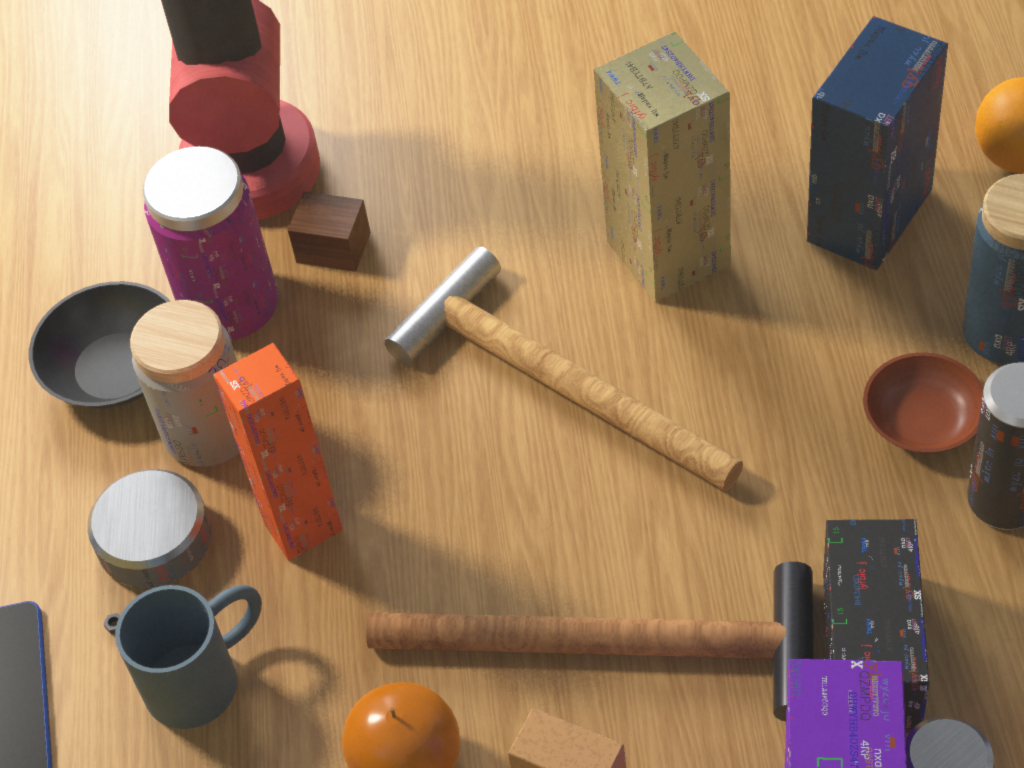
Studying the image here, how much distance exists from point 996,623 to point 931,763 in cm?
22.6

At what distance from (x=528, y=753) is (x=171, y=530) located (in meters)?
0.32

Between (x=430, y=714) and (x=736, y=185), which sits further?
(x=736, y=185)

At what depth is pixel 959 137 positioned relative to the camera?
1.71 m

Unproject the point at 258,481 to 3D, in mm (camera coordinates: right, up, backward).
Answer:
(-175, -67, -1456)

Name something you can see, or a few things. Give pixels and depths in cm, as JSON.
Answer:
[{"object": "box", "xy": [279, 450], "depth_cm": 142.7}, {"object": "bowl", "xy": [92, 344], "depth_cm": 165.4}]

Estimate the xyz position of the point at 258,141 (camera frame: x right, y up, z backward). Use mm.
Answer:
(-199, 190, -1656)

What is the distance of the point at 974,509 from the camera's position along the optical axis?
1.49 metres

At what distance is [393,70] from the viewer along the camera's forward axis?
1.81 meters

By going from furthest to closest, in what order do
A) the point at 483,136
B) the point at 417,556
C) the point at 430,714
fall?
the point at 483,136 > the point at 417,556 > the point at 430,714

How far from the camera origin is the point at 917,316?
160.5 centimetres

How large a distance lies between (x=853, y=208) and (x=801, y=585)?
0.31 metres

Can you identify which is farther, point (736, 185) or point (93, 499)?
point (736, 185)

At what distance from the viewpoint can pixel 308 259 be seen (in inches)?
66.21

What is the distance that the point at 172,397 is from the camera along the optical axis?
1.50 m

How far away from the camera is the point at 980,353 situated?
5.147ft

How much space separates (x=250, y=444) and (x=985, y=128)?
2.104 feet

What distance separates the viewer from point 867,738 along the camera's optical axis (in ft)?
4.01
